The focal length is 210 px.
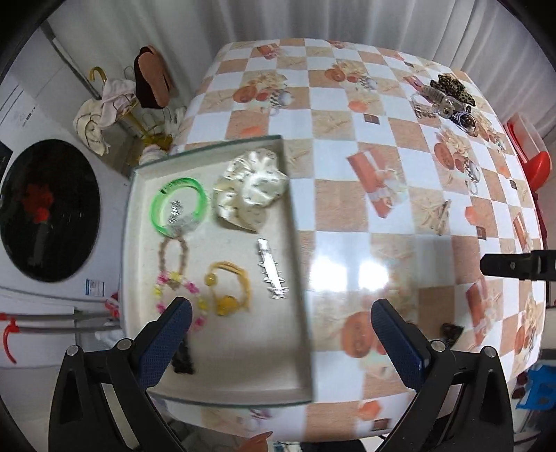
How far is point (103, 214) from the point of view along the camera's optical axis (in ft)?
2.246

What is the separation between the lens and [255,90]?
1.020 ft

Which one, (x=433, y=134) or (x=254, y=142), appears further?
(x=433, y=134)

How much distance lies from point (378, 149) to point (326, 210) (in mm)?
128

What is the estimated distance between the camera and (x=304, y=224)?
0.243m

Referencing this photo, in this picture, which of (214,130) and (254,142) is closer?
(254,142)

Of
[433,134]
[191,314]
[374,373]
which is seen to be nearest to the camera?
[191,314]

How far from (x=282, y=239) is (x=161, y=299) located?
0.531ft

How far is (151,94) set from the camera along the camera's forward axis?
518 millimetres

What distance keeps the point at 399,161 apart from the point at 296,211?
0.559 ft

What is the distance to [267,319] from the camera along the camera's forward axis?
21.4cm

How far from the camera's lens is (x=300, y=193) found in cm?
25.3

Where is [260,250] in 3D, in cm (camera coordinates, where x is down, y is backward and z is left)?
(1.4, -23.2, 2.2)

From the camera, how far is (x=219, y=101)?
309 mm

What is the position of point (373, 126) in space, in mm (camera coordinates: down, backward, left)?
(-171, -277, -143)

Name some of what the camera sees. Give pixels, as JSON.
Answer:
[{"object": "green bangle", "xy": [179, 205]}]

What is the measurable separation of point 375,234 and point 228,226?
0.172 metres

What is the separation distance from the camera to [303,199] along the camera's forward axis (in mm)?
251
